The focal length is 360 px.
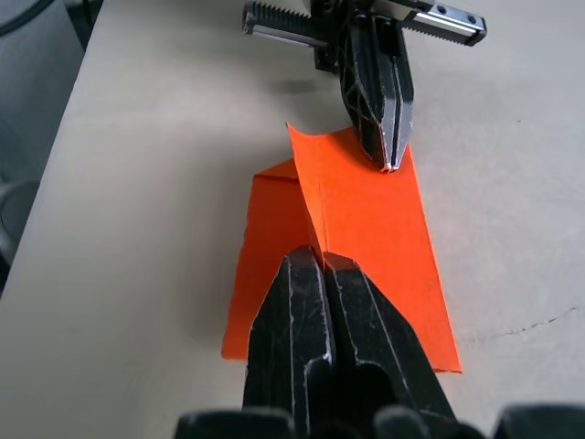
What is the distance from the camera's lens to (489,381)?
0.113 metres

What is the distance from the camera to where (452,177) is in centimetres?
16.9

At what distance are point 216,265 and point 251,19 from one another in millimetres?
113

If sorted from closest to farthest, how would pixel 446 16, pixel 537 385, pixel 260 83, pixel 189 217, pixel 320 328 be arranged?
pixel 320 328
pixel 537 385
pixel 189 217
pixel 446 16
pixel 260 83

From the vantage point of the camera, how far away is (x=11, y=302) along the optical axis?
119 millimetres

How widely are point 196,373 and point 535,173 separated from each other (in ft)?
0.581

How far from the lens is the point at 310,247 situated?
0.103 m

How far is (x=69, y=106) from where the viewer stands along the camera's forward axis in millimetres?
179

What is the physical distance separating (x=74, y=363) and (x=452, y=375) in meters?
0.119

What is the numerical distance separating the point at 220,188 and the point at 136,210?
0.035 metres

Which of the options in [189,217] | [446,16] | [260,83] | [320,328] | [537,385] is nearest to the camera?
[320,328]

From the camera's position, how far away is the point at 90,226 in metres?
0.139

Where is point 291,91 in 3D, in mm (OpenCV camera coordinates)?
(-1, -71, 200)

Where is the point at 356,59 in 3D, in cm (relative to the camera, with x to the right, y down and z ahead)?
(2.8, -6.9, 15.6)

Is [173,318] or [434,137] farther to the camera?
[434,137]

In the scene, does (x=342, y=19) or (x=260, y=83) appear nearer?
(x=342, y=19)

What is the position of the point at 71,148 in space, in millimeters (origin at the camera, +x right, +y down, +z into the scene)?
(-102, -31, 163)

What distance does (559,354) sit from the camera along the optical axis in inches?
4.73

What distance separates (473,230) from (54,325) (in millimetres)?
161

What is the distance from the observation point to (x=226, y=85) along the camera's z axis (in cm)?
19.9

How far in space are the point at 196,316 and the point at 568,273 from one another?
14.3cm

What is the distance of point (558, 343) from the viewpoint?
12.3cm
